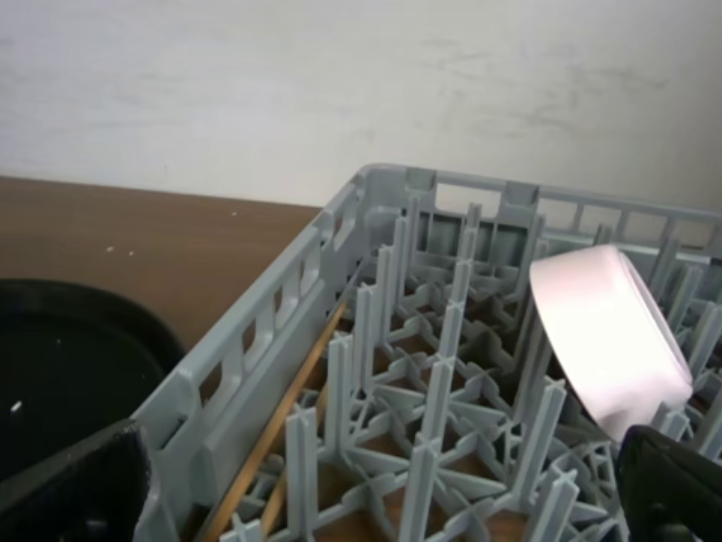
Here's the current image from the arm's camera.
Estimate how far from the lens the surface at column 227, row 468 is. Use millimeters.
253 millimeters.
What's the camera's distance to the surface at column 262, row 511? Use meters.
0.250 meters.
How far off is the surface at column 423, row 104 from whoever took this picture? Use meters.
0.573 meters.
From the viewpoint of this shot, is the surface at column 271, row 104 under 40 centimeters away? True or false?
False.
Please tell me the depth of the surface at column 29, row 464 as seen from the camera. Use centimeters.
28.6 centimeters.
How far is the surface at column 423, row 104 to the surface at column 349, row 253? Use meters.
0.244 meters.
